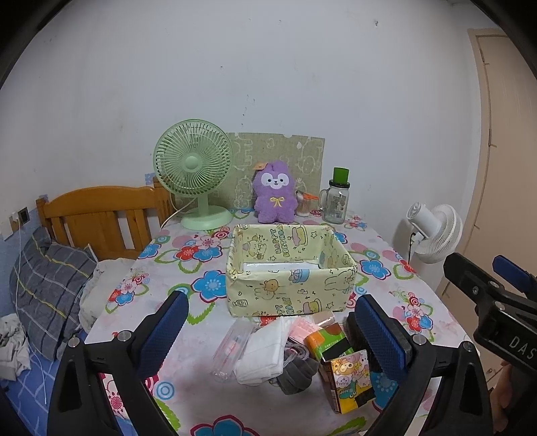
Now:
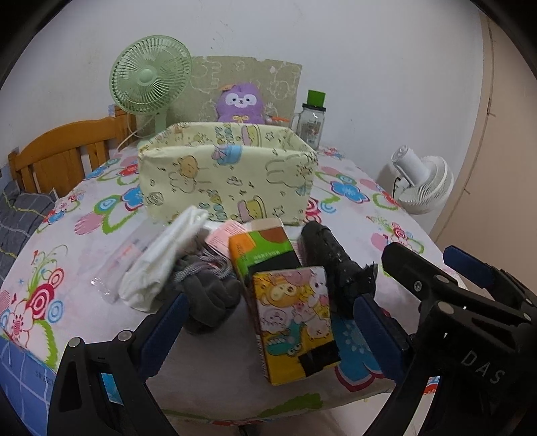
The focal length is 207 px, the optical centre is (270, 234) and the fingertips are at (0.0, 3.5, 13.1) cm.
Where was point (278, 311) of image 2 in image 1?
[344, 377]
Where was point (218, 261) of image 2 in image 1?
[297, 347]
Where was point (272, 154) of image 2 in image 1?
[329, 273]
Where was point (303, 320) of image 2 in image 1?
[356, 379]
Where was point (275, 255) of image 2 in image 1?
[336, 343]
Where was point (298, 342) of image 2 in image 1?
[354, 390]
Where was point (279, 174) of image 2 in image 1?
[333, 284]
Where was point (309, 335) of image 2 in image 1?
[359, 386]
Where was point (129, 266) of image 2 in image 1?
[236, 358]
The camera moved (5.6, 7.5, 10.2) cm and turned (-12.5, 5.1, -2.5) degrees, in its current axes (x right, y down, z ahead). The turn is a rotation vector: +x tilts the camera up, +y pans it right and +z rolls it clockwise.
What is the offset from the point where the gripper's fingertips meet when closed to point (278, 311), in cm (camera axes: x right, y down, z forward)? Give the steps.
Same point in image 1: (344, 377)
Lens distortion: too large to triangulate
Depth by eye ≈ 12.0 cm
Right of the camera ≈ 0.5 cm
Down from the camera ≈ 4.7 cm
Offset = (right, down, depth) − fingertips = (0.5, 4.7, 12.0) − (0.0, 3.5, 13.1) = (0.5, 1.2, -1.1) cm
Is that point where the fingertips would close? yes
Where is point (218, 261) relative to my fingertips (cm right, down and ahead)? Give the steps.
Same point in image 1: (297, 347)
Lens distortion: too large to triangulate
Depth by eye ≈ 18.6 cm
Right of the camera = (x − centre x) × depth ÷ focal length = (218 − 270) × 18.6 ÷ 207 = -4.7 cm
Down from the camera = (y − centre y) × depth ÷ focal length = (261 − 234) × 18.6 ÷ 207 = 2.4 cm
Offset = (right, down, depth) − fingertips = (-4.7, 2.4, 18.6) − (0.0, 3.5, 13.1) = (-4.7, -1.1, 5.5) cm
Is that point where the fingertips would close? no
